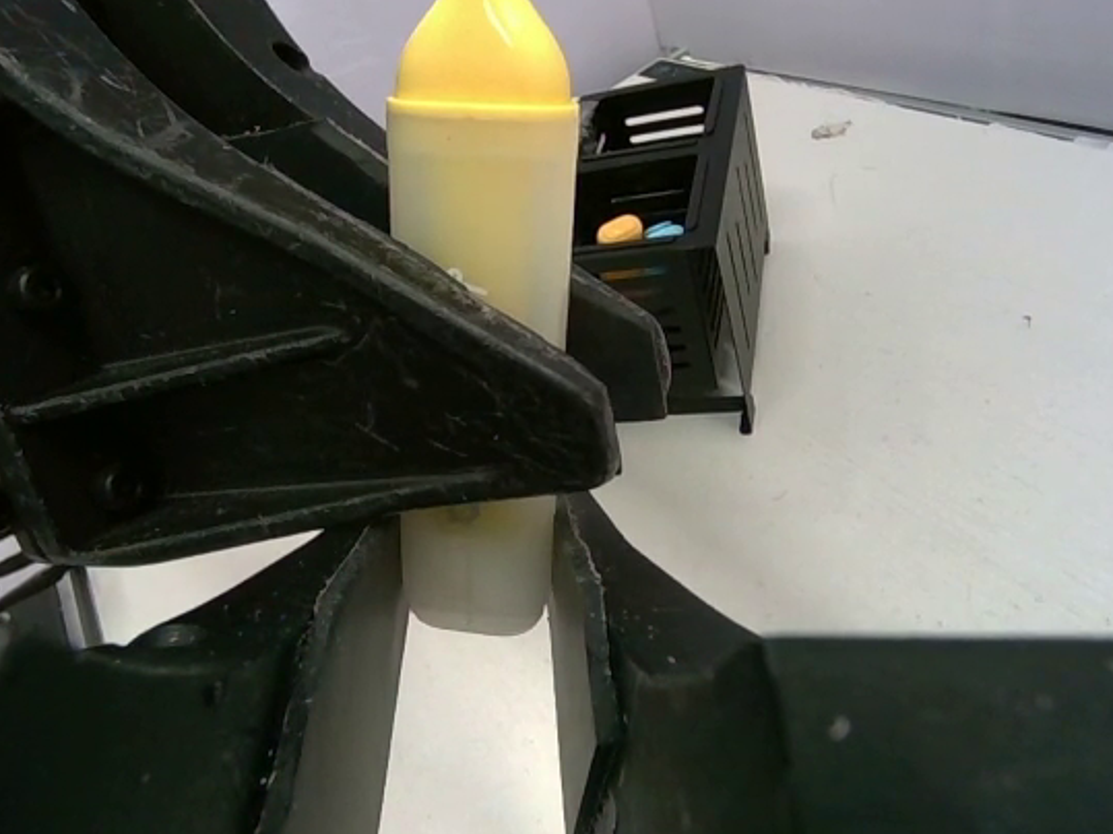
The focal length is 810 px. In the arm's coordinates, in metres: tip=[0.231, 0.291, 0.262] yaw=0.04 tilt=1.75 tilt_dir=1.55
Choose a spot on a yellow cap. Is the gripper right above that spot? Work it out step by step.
Yellow cap: at (482, 50)
Going straight down, the gripper lands: below the picture
Gap right in the picture: about 0.028 m
Gap up in the picture: about -0.009 m, after correcting for the viewing angle (in raw pixels, the point is above the landing spot)
Picture right, in the arm's axes = (cos(yaw), sin(yaw)) = (cos(0.04), sin(0.04)) = (0.999, 0.040)
Picture up, in the arm's axes = (-sin(yaw), cos(yaw)) = (-0.040, 0.999)
Move = gap right * picture right + gap up * picture up = 0.028 * (0.999, 0.040) + (-0.009) * (-0.040, 0.999) = (0.028, -0.008) m
Target = tip + move = (0.231, 0.291) + (0.028, -0.008) = (0.259, 0.283) m
Distance to move = sqrt(0.028^2 + (-0.008)^2) = 0.029 m
Lined up (within 0.02 m)? 0.029 >= 0.02, so no
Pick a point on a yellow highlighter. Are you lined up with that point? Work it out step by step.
Yellow highlighter: at (482, 110)
Going straight down, the gripper lands: below the picture
Gap right in the picture: about 0.026 m
Gap up in the picture: about -0.011 m, after correcting for the viewing angle (in raw pixels, the point is above the landing spot)
Picture right, in the arm's axes = (cos(yaw), sin(yaw)) = (cos(0.04), sin(0.04)) = (0.999, 0.040)
Picture up, in the arm's axes = (-sin(yaw), cos(yaw)) = (-0.040, 0.999)
Move = gap right * picture right + gap up * picture up = 0.026 * (0.999, 0.040) + (-0.011) * (-0.040, 0.999) = (0.026, -0.010) m
Target = tip + move = (0.231, 0.291) + (0.026, -0.010) = (0.257, 0.281) m
Distance to move = sqrt(0.026^2 + (-0.010)^2) = 0.028 m
Lined up (within 0.02 m)? 0.028 >= 0.02, so no
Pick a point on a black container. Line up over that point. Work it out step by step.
Black container: at (670, 153)
Going straight down, the gripper lands: below the picture
Gap right in the picture: about 0.061 m
Gap up in the picture: about 0.324 m
Picture right, in the arm's axes = (cos(yaw), sin(yaw)) = (cos(0.04), sin(0.04)) = (0.999, 0.040)
Picture up, in the arm's axes = (-sin(yaw), cos(yaw)) = (-0.040, 0.999)
Move = gap right * picture right + gap up * picture up = 0.061 * (0.999, 0.040) + 0.324 * (-0.040, 0.999) = (0.048, 0.326) m
Target = tip + move = (0.231, 0.291) + (0.048, 0.326) = (0.279, 0.617) m
Distance to move = sqrt(0.048^2 + 0.326^2) = 0.330 m
Lined up before moving (within 0.02 m)? 0.330 >= 0.02, so no
